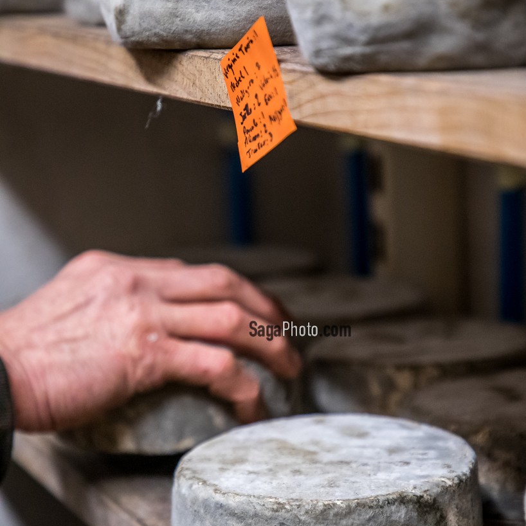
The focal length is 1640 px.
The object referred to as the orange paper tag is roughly 3.0 inches long.
